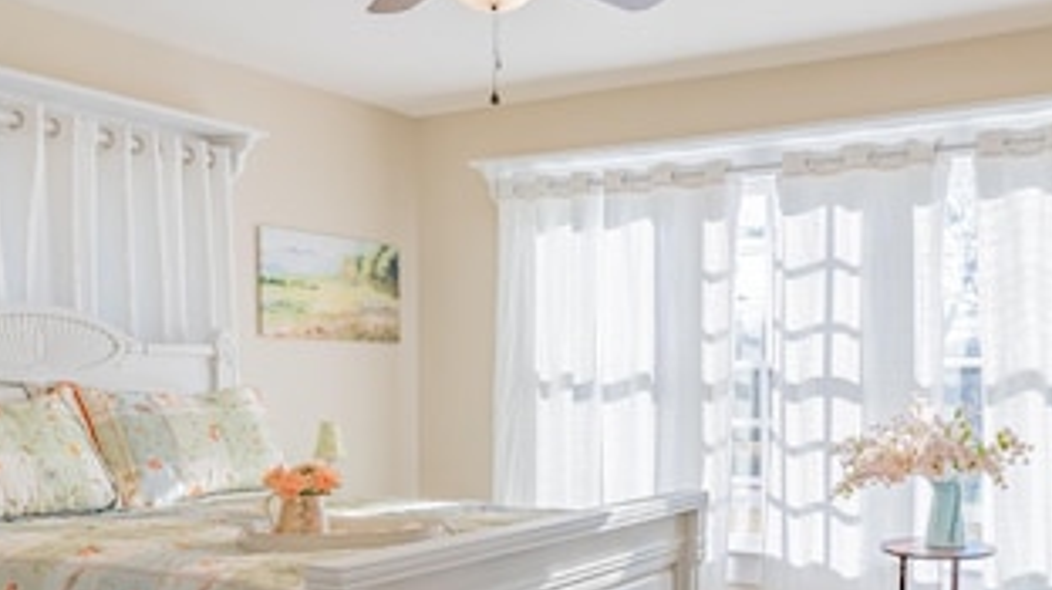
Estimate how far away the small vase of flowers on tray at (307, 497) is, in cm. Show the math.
Endpoints: (265, 484), (341, 484)
True span ≈ 18.7 cm
Span in pixels = 341 - 265 = 76 px
Focal length ≈ 1080 px
Distance = focal length × true span / span in pixels = 1080 × 18.7 / 76 = 265.7 cm
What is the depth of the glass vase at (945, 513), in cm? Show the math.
Endpoints: (945, 478), (945, 550)
True span ≈ 25.0 cm
Span in pixels = 550 - 478 = 72 px
Distance = focal length × true span / span in pixels = 1080 × 25.0 / 72 = 375.0 cm
